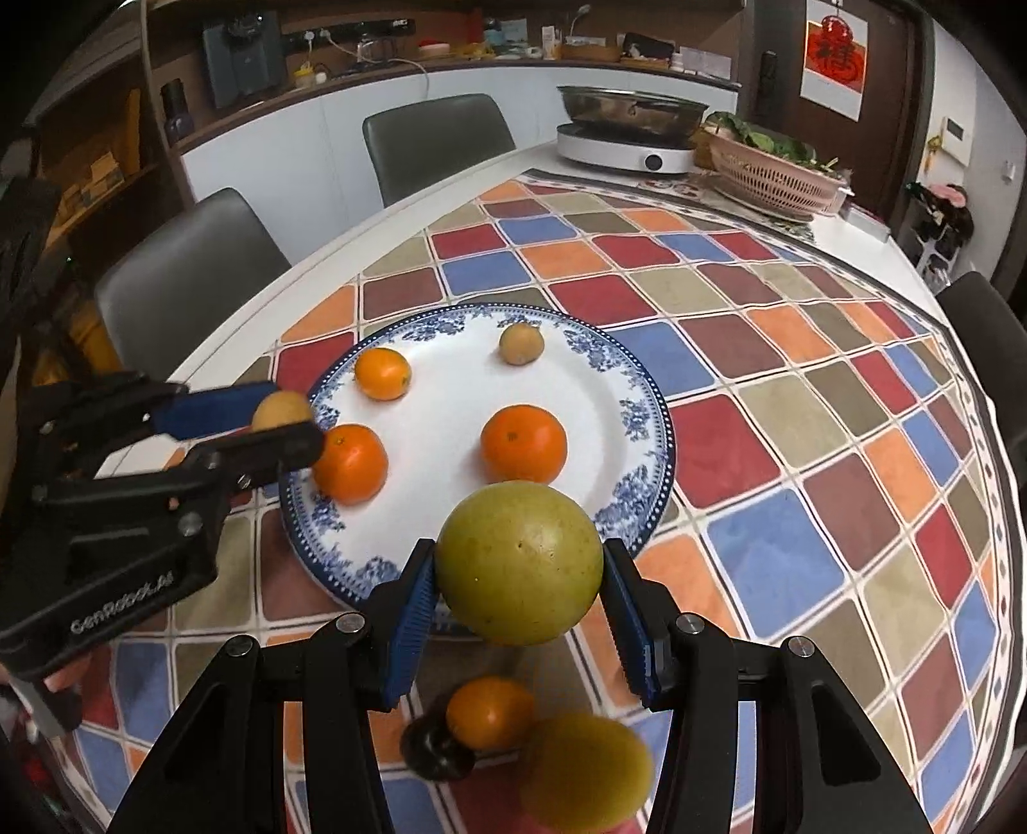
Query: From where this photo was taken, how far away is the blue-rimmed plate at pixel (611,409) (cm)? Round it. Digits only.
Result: 21
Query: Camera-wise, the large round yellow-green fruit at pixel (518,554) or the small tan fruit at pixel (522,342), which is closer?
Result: large round yellow-green fruit
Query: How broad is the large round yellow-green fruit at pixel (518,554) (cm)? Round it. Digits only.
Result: 4
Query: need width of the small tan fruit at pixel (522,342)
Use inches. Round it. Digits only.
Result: 1
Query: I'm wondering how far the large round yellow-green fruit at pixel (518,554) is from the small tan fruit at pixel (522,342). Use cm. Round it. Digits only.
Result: 17
